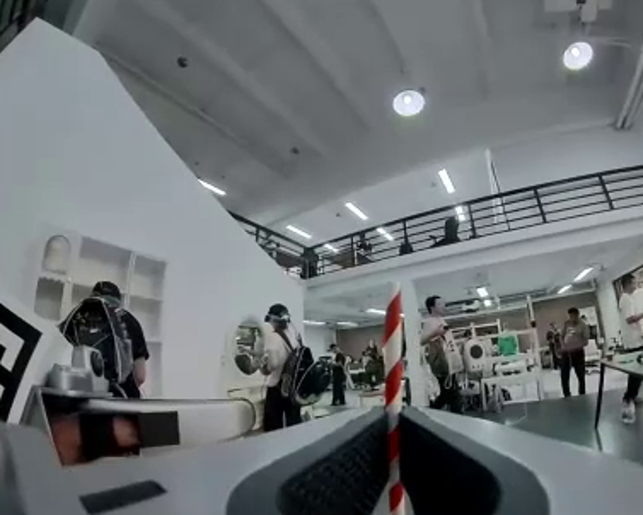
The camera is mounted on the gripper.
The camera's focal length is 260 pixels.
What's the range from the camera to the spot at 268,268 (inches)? ~129.8 in.
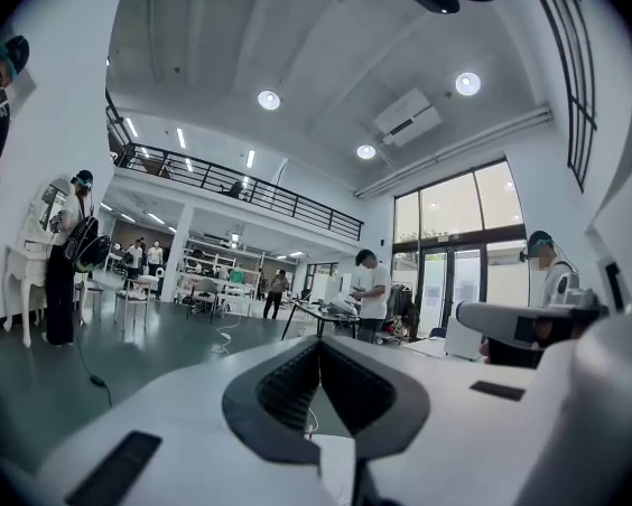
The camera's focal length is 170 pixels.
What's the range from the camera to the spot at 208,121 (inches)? ~149.5 in.
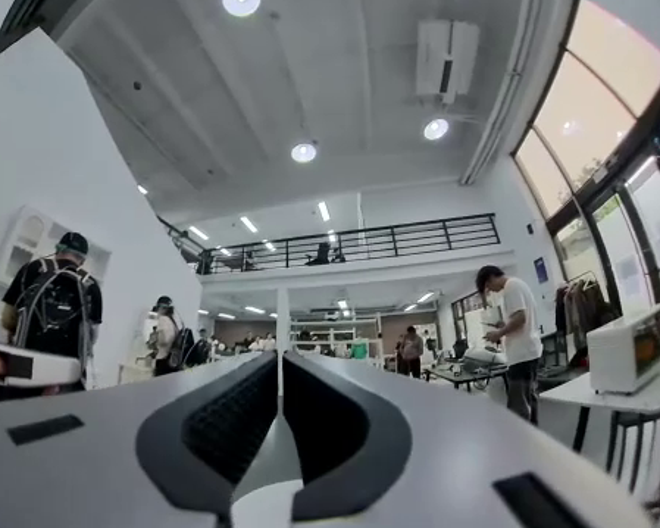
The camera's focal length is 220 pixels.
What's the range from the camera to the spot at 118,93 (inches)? ~114.6 in.
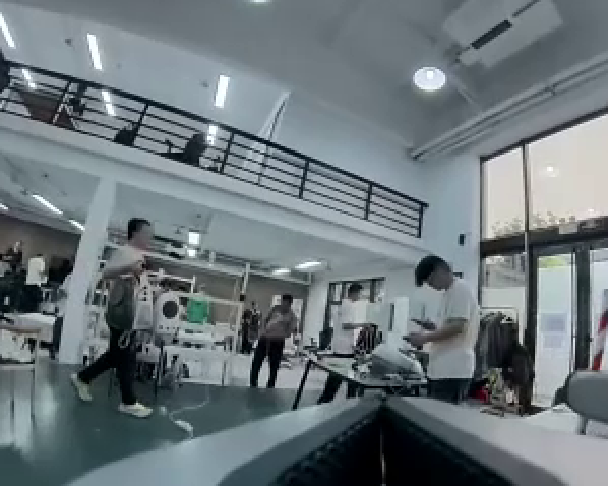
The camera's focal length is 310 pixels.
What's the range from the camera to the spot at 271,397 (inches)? ~151.7 in.
